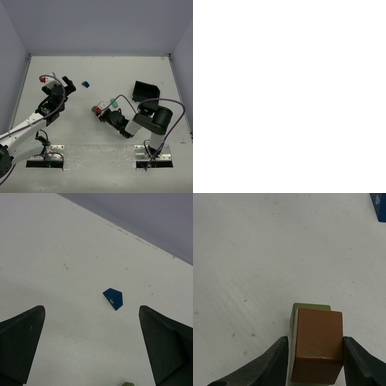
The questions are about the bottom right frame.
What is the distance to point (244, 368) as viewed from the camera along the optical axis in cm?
9.3

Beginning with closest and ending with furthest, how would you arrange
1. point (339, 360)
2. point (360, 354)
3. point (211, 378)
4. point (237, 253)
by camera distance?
1. point (360, 354)
2. point (339, 360)
3. point (211, 378)
4. point (237, 253)

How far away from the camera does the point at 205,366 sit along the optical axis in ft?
0.567

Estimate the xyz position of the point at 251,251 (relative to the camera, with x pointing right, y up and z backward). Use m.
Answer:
(-0.038, 0.037, -0.237)

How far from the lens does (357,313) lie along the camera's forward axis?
20.7 cm

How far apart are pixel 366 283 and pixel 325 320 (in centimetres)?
10.1

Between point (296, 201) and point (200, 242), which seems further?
point (296, 201)

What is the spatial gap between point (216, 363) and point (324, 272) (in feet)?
0.425

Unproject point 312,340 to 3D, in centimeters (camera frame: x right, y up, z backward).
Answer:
(1.4, -3.2, -13.8)

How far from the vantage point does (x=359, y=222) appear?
0.276 metres

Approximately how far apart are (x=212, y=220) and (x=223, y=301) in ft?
0.325

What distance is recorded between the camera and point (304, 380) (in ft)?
0.475

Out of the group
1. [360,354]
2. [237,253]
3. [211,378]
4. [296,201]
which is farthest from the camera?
[296,201]

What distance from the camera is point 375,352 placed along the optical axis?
0.187 metres

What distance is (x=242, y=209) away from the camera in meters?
0.268

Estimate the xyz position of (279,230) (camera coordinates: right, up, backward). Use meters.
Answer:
(-0.010, 0.064, -0.256)

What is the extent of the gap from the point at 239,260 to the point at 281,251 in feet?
0.140

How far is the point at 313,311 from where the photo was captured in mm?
150

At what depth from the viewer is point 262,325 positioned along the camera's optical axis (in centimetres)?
19.4

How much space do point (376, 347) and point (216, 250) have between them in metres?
0.177

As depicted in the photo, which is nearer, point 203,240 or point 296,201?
point 203,240

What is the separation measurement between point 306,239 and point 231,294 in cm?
10.0

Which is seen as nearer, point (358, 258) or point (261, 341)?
point (261, 341)
